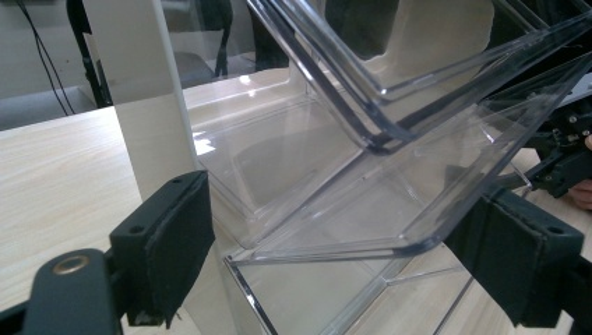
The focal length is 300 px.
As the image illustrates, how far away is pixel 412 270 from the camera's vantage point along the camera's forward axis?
272 mm

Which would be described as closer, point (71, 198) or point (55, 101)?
point (71, 198)

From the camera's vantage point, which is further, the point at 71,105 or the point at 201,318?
the point at 71,105

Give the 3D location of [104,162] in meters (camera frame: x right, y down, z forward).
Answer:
(-0.219, -0.006, 0.343)

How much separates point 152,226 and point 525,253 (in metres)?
0.081

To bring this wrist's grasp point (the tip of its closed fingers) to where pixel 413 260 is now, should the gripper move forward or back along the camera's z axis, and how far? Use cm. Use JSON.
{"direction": "forward", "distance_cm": 16.6}

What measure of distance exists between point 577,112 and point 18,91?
175.3cm

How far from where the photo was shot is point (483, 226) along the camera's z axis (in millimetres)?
78

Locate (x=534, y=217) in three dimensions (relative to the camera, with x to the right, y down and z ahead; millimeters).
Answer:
(54, 11, 68)

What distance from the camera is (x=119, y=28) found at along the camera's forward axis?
0.350 ft

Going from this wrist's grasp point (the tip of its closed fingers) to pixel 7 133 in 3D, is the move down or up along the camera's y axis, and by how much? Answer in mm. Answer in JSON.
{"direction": "up", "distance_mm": 50}

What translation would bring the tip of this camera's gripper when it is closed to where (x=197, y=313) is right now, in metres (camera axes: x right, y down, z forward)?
(-0.074, 0.087, 0.083)

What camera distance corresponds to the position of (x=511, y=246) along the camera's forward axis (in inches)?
2.72

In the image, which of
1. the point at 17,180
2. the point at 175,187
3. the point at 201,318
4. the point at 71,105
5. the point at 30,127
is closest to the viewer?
the point at 175,187

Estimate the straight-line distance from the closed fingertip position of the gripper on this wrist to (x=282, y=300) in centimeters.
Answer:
15.8

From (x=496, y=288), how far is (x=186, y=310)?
20.9 cm

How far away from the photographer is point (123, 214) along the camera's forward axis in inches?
11.34

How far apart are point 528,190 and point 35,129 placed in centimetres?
61.5

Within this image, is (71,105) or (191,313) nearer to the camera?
(191,313)

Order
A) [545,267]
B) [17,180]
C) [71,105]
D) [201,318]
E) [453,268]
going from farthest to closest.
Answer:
[71,105] → [17,180] → [453,268] → [201,318] → [545,267]

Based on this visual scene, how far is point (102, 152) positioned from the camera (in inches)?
14.10

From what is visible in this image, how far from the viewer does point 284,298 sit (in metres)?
0.239

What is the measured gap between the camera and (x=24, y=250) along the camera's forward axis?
0.248 metres

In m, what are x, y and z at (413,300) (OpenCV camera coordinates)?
(0.097, 0.110, 0.250)

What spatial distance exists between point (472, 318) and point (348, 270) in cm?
10.4

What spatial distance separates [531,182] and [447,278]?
160 mm

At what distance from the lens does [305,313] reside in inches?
9.10
